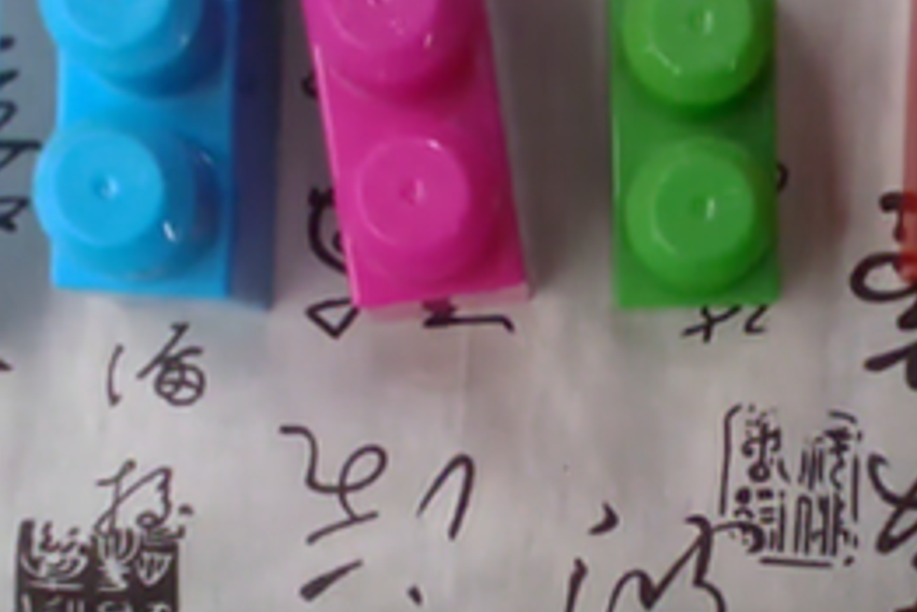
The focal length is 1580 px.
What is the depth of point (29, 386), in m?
0.313
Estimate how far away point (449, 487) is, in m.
0.313
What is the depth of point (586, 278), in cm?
31.1
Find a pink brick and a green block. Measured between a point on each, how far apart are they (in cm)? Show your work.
Pink brick: pixel (400, 15), depth ≈ 25.3 cm
Green block: pixel (687, 1), depth ≈ 27.1 cm
Gap across the image ≈ 4.8 cm
Depth gap = 27.1 - 25.3 = 1.8 cm
Straight-line distance = √(gap across the image² + depth gap²) = √(4.8² + 1.8²) = 5.1 cm
